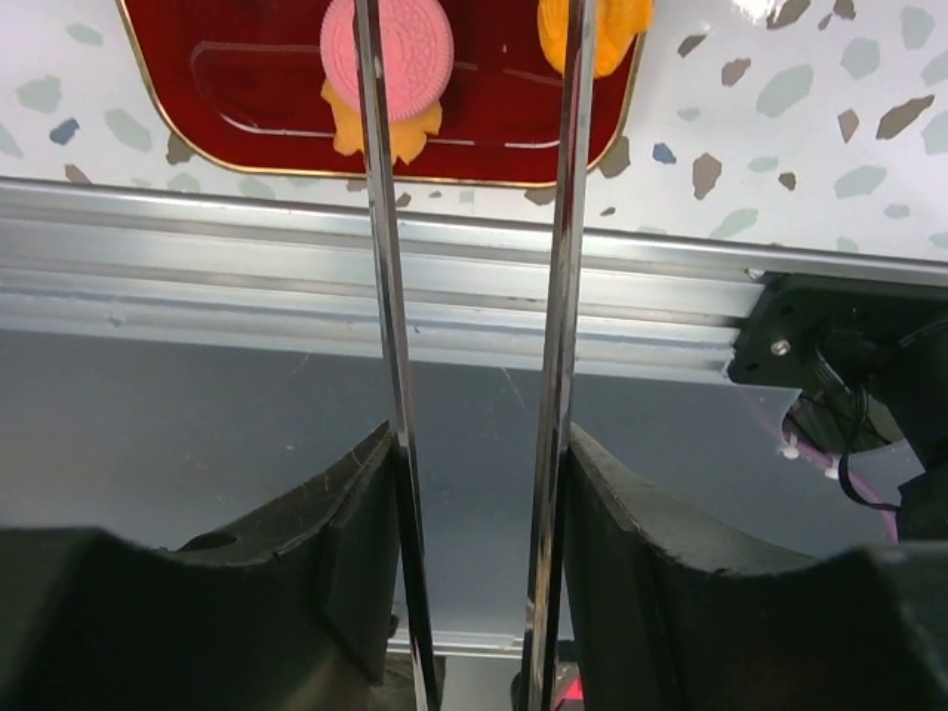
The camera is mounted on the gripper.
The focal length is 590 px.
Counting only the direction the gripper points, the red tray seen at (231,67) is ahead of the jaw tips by 0.136 m.
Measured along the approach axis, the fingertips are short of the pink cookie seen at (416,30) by 0.121 m.
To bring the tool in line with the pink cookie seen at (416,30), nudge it left.
